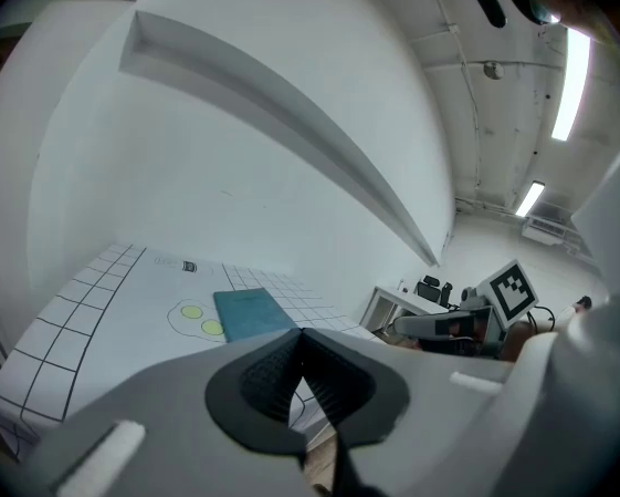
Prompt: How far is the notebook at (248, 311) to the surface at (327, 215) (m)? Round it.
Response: 0.73

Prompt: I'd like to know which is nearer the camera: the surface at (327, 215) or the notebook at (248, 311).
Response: notebook at (248, 311)

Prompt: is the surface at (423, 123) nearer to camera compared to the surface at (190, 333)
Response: no

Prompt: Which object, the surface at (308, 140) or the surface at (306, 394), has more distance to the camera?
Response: surface at (308, 140)

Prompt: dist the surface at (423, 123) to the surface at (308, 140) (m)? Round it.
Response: 1.26

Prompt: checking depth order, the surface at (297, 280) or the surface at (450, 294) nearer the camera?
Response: surface at (297, 280)

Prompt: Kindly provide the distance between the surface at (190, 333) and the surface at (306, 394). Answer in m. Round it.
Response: 0.23

